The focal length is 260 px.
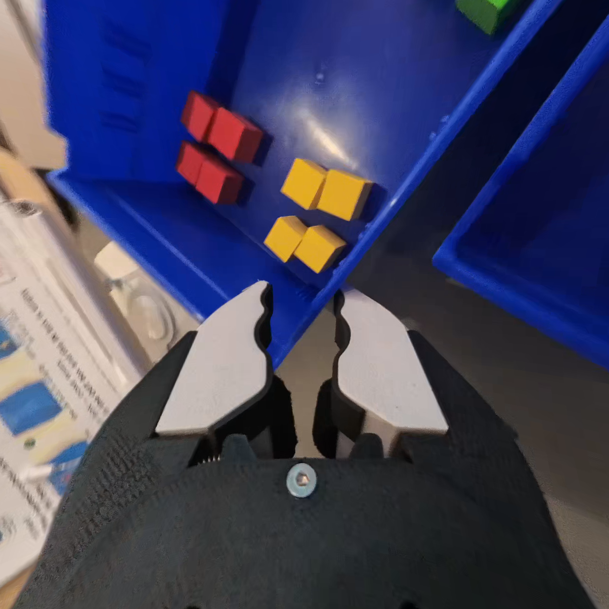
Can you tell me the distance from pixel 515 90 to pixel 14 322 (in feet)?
1.193

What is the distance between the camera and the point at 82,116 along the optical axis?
0.166 meters

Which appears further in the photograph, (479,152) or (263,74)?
(263,74)

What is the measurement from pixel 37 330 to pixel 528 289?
13.03 inches

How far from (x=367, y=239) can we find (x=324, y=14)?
168 mm

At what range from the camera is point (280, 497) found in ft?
0.155

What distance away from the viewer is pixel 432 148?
0.279 feet

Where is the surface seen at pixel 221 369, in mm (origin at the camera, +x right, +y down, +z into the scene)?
(-25, 20, 78)

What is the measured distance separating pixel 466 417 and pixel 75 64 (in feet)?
0.842

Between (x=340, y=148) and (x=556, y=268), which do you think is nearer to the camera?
(x=556, y=268)

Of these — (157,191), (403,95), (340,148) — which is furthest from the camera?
(157,191)

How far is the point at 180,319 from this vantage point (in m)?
0.334

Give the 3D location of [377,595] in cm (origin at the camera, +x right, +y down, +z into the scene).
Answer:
(1.1, 4.2, 3.7)

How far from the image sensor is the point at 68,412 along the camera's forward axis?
0.203 meters

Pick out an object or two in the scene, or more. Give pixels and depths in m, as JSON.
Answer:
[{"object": "yellow cubes", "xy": [306, 185], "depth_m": 0.185}]

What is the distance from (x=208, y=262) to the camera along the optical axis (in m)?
0.196

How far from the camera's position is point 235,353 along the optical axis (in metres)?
0.083

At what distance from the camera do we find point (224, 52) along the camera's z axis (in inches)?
7.76
